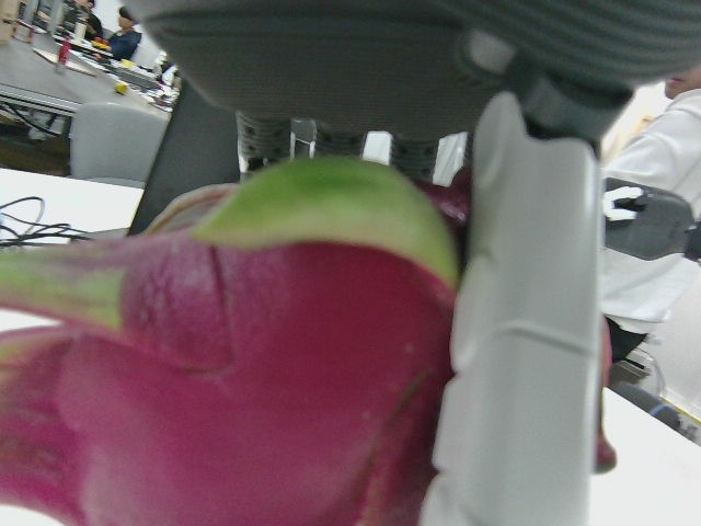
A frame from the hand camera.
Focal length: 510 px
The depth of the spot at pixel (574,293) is 6.5 cm.
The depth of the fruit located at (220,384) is 8.3 cm.
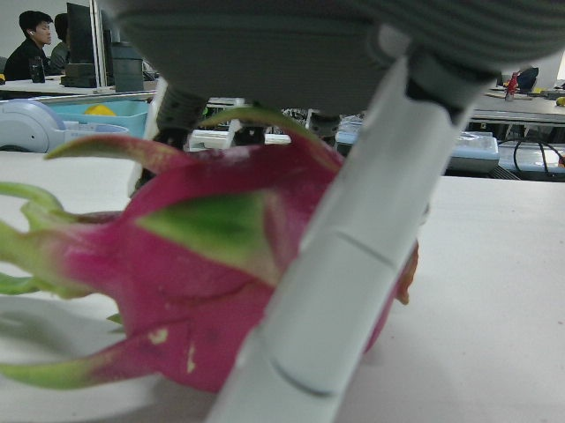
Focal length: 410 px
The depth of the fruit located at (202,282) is 11.4 cm.
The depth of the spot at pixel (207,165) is 12.0 cm.
